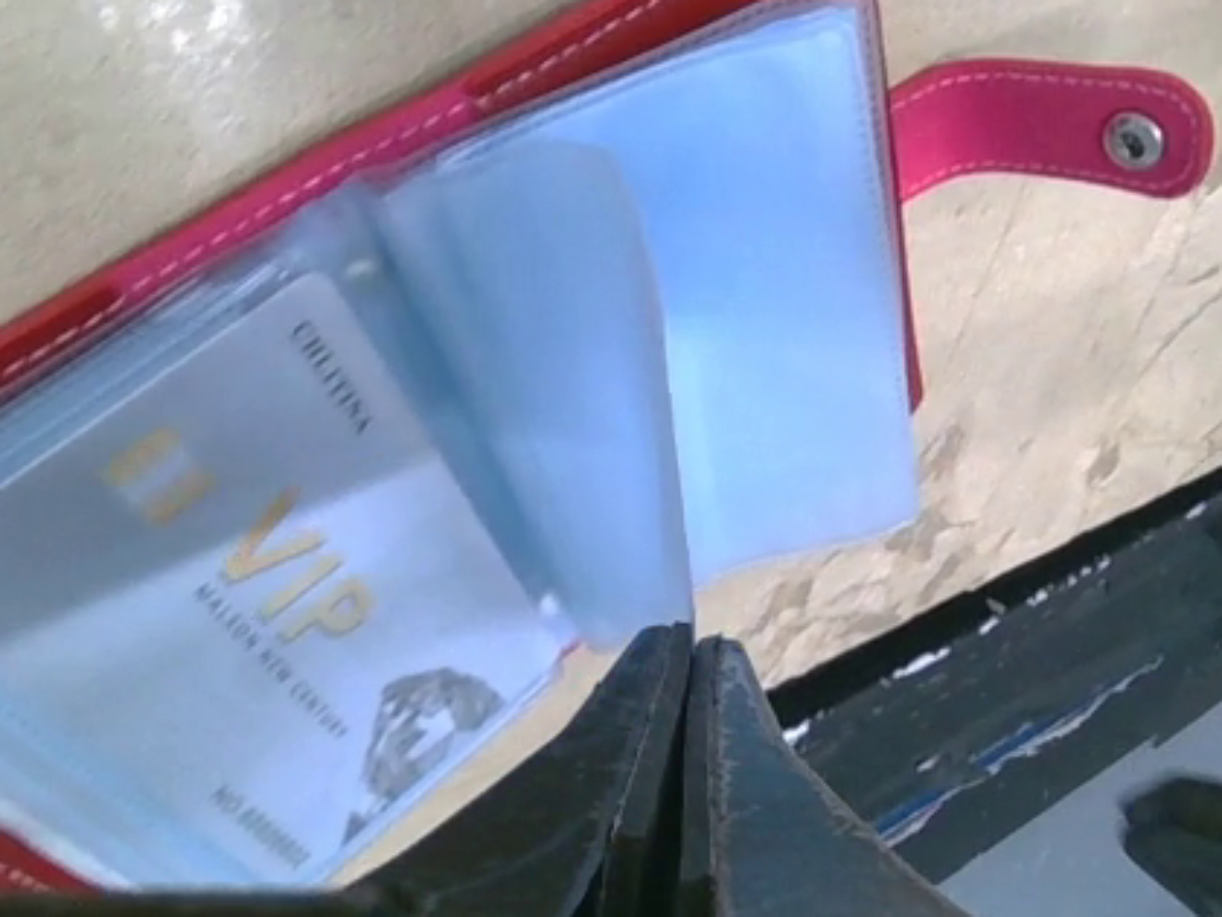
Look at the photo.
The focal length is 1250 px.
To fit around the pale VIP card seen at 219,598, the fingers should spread 0.06 metres.
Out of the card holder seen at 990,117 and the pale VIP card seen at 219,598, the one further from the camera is the card holder.
